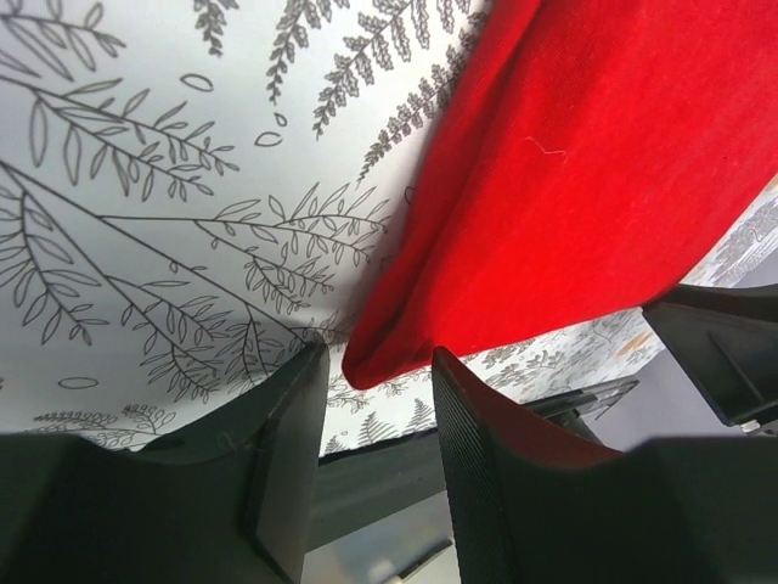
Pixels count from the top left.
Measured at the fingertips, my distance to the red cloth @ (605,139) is 94 mm.
